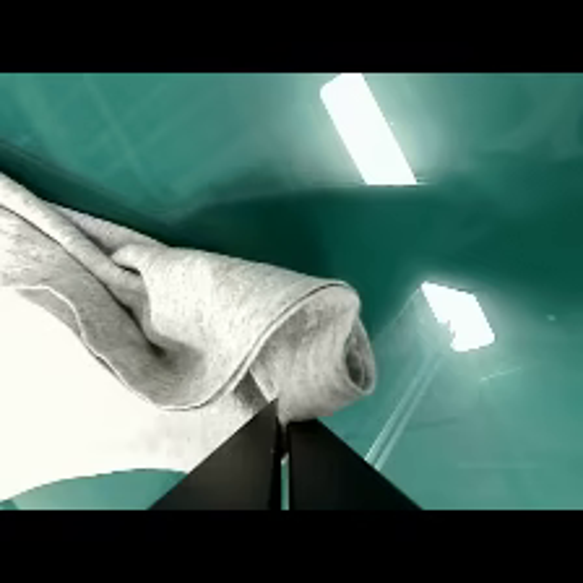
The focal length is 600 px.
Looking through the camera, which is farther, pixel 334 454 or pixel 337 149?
pixel 337 149

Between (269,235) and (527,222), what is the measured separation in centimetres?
8.3

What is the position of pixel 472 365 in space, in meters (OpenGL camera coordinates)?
(0.073, -0.014, -0.198)

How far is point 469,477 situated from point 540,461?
2.6 cm

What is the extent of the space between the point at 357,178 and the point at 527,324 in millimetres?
68

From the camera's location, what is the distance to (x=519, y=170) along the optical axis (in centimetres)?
16.4

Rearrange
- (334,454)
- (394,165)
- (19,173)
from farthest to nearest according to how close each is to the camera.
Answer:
(19,173) → (394,165) → (334,454)

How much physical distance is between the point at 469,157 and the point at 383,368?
79 millimetres

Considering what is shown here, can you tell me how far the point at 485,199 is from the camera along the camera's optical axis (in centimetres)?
17.1

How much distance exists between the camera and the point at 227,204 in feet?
0.696

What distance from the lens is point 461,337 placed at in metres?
0.195

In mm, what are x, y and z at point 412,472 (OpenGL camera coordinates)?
(62, -57, -231)

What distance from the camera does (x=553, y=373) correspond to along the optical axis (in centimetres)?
18.6

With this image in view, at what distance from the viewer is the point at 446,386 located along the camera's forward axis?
20.6 centimetres

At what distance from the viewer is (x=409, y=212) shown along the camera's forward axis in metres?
0.183

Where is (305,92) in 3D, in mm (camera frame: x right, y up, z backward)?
(16, 71, -182)

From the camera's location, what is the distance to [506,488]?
0.703 feet

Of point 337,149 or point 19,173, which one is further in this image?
point 19,173

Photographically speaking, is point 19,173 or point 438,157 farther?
point 19,173

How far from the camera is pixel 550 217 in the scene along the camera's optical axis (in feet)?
0.543

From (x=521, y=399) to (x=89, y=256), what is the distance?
0.526 ft

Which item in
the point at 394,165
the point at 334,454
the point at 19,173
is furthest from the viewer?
the point at 19,173
